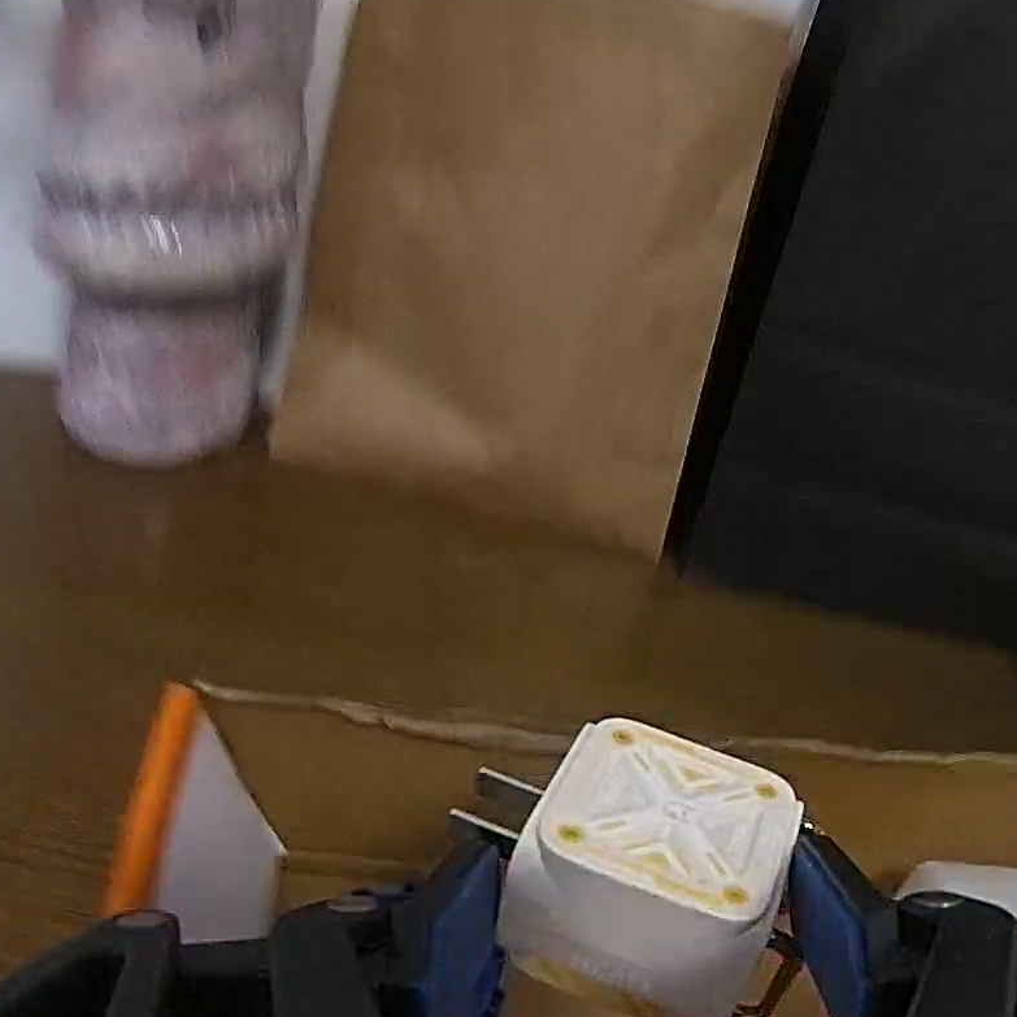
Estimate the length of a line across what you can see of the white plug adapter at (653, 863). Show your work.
True span ≈ 4.4 cm
Edges: (605, 1002), (695, 743)
Span in the image = sqrt((695 - 605)^2 + (1002 - 743)^2) = 274 px
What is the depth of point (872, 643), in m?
0.463
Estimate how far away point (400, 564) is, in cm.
41.3
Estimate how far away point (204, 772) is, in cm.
22.0
